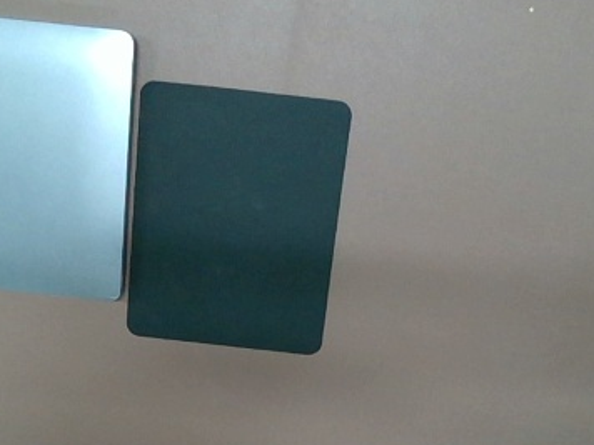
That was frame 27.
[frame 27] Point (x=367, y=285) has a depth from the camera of 0.527 m.
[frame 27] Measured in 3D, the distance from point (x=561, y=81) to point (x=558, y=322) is 0.193 m.
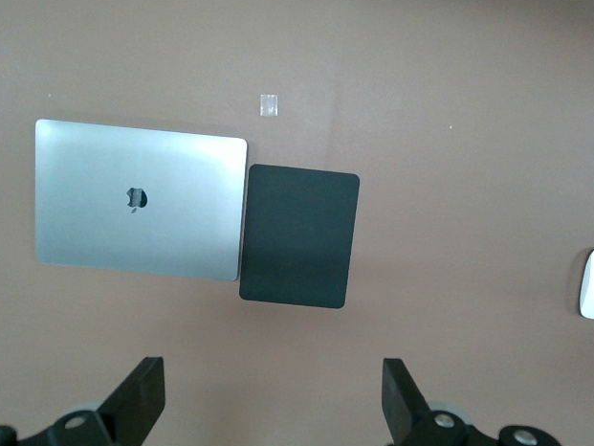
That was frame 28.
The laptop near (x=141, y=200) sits 0.537 m from the camera.
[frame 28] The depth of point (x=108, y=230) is 0.544 m.
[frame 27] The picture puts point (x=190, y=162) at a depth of 0.505 m.
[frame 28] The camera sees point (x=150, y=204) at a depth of 0.538 m.
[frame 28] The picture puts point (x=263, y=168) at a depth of 0.540 m.
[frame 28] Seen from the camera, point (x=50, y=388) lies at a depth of 0.591 m.
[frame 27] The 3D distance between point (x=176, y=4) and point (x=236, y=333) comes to 0.262 m.
